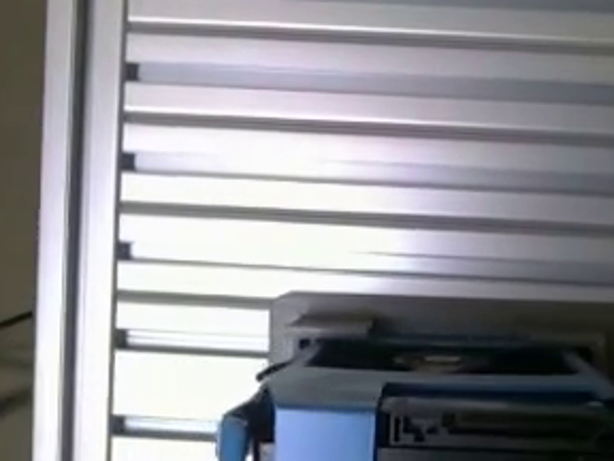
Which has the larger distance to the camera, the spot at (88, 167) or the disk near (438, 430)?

spot at (88, 167)

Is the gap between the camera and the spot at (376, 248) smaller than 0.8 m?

Yes.

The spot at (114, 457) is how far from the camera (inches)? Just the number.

15.4

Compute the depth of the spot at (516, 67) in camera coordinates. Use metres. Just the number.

0.364

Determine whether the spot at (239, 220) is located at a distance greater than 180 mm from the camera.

Yes.

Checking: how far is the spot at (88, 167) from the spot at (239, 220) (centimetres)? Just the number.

7.3

